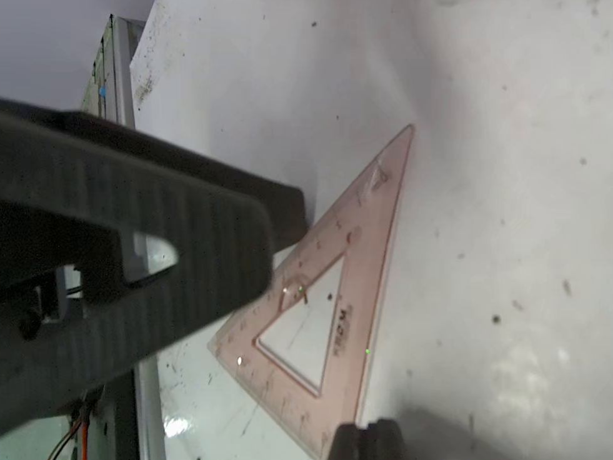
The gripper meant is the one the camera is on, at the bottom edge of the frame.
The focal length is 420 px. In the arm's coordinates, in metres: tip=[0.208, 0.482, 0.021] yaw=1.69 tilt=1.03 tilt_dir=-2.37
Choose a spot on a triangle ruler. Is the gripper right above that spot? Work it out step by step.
Triangle ruler: pixel (330, 306)
Spot straight below the gripper: (384, 441)
Gap right in the image ≈ -0.021 m
Gap up in the image ≈ 0.030 m
Image right, in the arm's axes = (cos(yaw), sin(yaw)) = (cos(1.69), sin(1.69)) = (-0.119, 0.993)
Image up, in the arm's axes = (-sin(yaw), cos(yaw)) = (-0.993, -0.119)
Move = gap right × image right + gap up × image up = -0.021 × (-0.119, 0.993) + 0.030 × (-0.993, -0.119) = (-0.027, -0.024) m
Goal = tip + move = (0.208, 0.482) + (-0.027, -0.024) = (0.181, 0.458) m
Distance to move = √((-0.027)² + (-0.024)²) = 0.036 m
Lined up (within 0.02 m)? 0.036 ≥ 0.02, so no
